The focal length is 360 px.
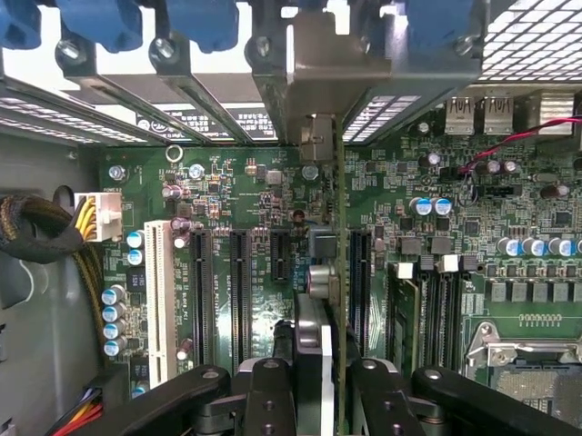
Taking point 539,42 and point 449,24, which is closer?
point 449,24

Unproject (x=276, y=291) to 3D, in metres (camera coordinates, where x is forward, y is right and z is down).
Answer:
(0.187, -0.007, 0.036)

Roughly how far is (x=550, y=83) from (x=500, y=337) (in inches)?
4.92

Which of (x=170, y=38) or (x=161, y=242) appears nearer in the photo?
(x=170, y=38)

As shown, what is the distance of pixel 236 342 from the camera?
18.9 cm

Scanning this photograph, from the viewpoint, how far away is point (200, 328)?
0.19 meters

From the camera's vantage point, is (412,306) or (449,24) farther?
(412,306)

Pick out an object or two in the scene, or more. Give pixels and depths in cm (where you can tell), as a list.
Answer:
- gpu [338, 273]
- motherboard [254, 209]: 18.5 cm

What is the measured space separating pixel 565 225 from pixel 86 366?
0.26 metres

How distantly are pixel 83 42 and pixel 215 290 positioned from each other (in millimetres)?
135

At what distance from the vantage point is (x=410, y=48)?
0.07 meters

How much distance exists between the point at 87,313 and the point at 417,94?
0.616 feet

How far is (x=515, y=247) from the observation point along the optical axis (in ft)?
0.57

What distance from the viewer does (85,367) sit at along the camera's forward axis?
18.3 cm

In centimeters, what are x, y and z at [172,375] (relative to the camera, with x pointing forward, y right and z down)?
(18.4, -6.1, 7.9)

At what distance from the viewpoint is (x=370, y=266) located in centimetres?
18.0

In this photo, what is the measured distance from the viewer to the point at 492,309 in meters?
0.18

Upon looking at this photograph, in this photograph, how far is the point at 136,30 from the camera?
0.07 metres
